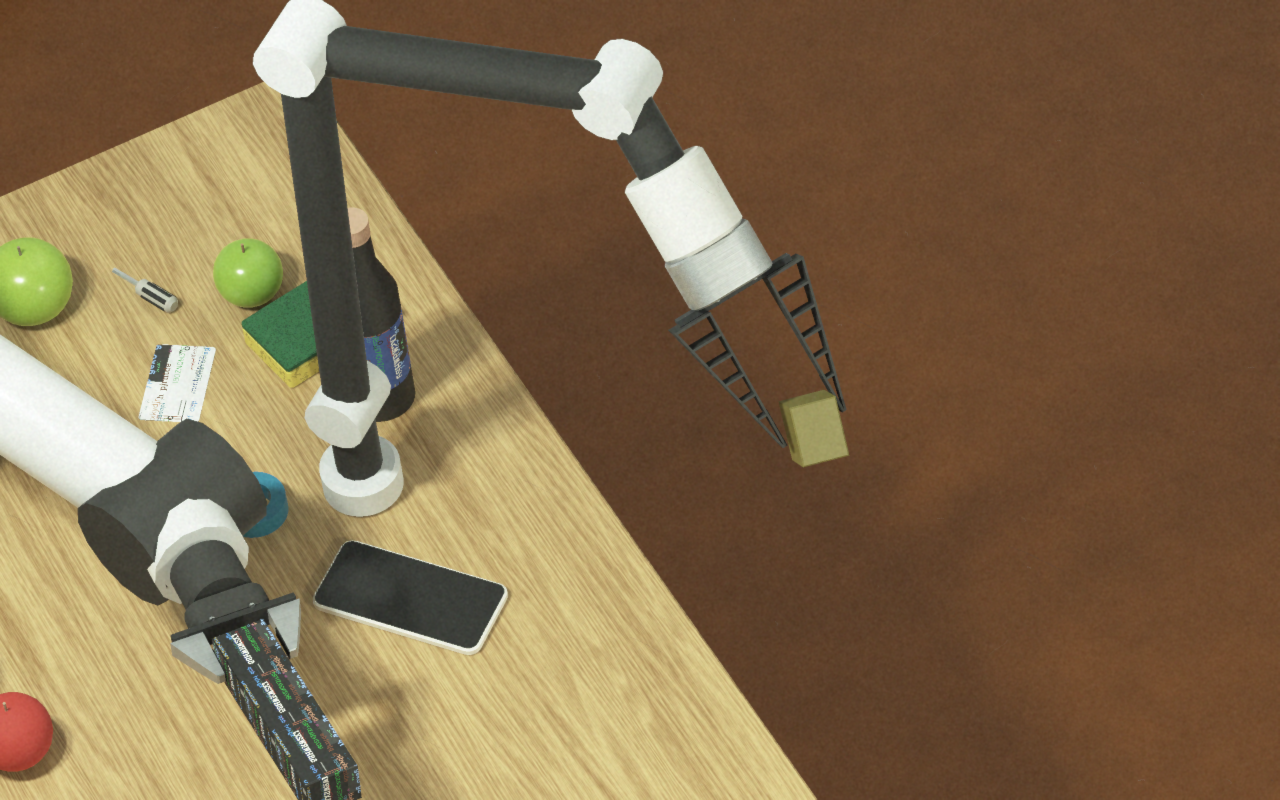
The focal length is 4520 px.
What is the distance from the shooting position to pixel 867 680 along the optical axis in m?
4.670

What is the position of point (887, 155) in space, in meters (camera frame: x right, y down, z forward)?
(0.281, -0.277, 5.129)

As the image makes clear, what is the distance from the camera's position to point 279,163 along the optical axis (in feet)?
13.596

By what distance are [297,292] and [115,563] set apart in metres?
0.397

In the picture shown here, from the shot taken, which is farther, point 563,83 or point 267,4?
point 267,4

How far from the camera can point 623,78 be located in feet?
11.428

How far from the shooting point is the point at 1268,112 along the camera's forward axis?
201.99 inches

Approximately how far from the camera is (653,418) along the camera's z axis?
4910mm

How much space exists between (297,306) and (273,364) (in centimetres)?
5.9

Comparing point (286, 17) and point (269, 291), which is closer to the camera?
point (286, 17)

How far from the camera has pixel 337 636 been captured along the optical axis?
3.798 m

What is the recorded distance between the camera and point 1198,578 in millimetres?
4724

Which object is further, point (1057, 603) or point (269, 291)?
point (1057, 603)

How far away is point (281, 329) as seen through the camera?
3.979m

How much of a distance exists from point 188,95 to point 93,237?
46.44 inches

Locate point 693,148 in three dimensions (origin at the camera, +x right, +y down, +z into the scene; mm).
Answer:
(42, -196, 3520)

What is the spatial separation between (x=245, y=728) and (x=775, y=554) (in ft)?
3.751

